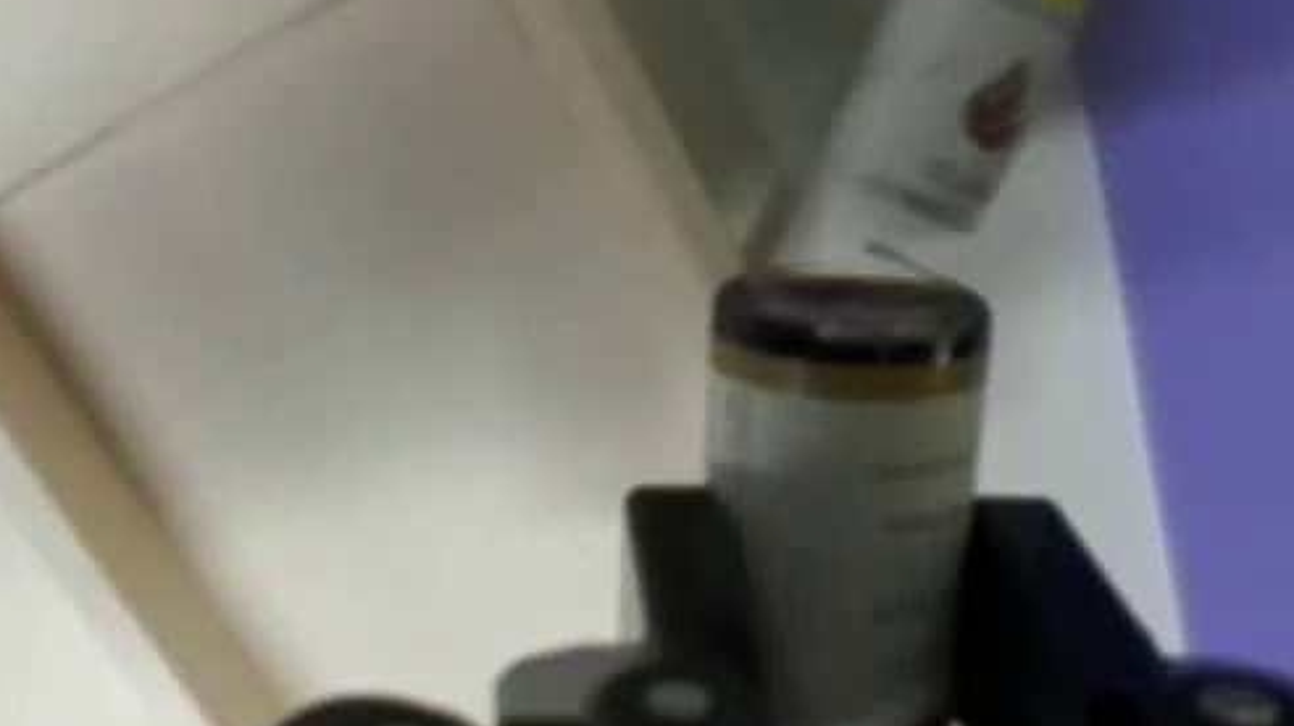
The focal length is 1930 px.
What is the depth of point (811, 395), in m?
0.158
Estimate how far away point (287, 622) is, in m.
0.280
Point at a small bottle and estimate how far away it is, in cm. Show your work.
Location: (990, 1)
Edge pixels: (884, 15), (1052, 91)
Apparent size = sqrt((1052 - 884)^2 + (91 - 15)^2) = 184 px
Real size ≈ 2.4 cm
Depth = focal length * real size / apparent size = 1930 * 2.4 / 184 = 25.2 cm
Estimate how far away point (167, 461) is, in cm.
27.1
